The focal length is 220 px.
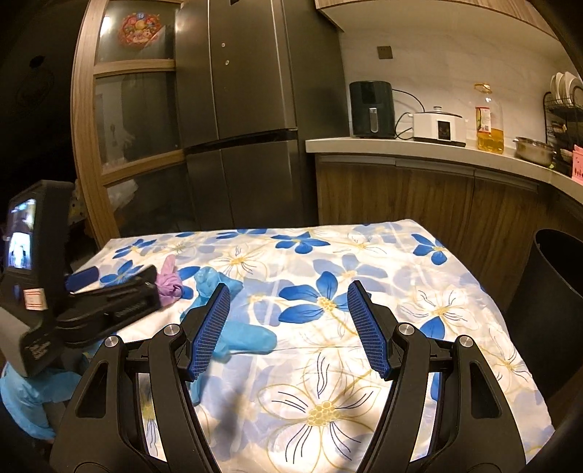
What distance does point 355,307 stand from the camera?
10.7 centimetres

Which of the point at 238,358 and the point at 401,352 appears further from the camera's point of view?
the point at 238,358

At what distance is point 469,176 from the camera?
1.774ft

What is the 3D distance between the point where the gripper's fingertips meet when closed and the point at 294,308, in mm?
105

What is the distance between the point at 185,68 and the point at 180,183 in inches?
27.43

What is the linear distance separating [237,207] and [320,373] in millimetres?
918

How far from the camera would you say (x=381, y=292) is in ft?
0.795

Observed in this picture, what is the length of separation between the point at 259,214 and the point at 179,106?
2.542 ft

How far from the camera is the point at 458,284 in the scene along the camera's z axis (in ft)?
0.732

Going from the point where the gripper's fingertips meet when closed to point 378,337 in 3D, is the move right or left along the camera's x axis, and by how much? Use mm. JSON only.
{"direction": "right", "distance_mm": 34}

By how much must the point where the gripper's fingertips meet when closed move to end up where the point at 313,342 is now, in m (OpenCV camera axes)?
(0.021, 0.063, 0.051)

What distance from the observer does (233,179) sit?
94.7 cm

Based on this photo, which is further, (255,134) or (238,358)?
(255,134)

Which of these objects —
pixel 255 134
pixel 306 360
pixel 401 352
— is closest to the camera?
pixel 401 352

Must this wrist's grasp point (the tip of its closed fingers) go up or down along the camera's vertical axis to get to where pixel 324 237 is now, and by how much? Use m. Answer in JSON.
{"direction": "up", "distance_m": 0.026}

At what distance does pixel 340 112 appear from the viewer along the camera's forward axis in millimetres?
1075

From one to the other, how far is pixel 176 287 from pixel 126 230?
1.057 meters

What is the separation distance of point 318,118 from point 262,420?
1.006 metres

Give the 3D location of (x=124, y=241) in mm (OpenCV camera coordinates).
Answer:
(-416, 27, 451)

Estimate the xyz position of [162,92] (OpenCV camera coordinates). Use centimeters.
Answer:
(-75.3, -82.8, 97.4)

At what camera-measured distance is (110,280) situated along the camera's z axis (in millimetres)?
280

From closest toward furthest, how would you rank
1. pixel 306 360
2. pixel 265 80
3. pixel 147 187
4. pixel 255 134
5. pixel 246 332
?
pixel 306 360
pixel 246 332
pixel 265 80
pixel 255 134
pixel 147 187

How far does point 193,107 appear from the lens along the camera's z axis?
2.995ft

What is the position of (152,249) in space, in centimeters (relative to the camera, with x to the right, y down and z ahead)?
(-27.6, 3.7, 38.7)

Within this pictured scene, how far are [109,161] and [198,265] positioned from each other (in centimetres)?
101.2

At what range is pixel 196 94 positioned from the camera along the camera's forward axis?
0.868 m

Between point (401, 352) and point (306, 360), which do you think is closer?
point (401, 352)
